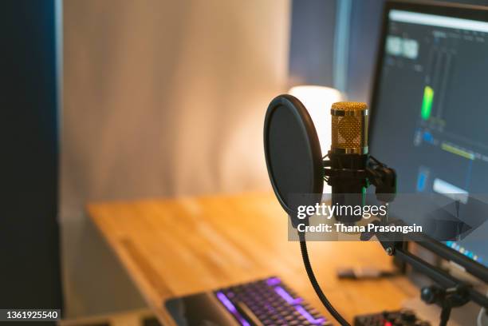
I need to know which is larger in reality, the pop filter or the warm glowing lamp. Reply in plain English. Measured along its longest side, the larger of the pop filter and the warm glowing lamp is the warm glowing lamp.
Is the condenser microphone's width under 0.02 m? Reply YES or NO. NO
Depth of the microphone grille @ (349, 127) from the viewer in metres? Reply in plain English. The microphone grille @ (349, 127) is at a depth of 1.23 m.
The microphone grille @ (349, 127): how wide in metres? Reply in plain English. The microphone grille @ (349, 127) is approximately 0.04 m in width.
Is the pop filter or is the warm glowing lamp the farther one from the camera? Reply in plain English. When the pop filter and the warm glowing lamp are compared by camera distance, the farther is the warm glowing lamp.
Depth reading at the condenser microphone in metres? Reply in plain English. The condenser microphone appears at a camera distance of 1.23 m.
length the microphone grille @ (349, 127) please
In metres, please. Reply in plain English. Taking its longest dimension, the microphone grille @ (349, 127) measures about 0.06 m.
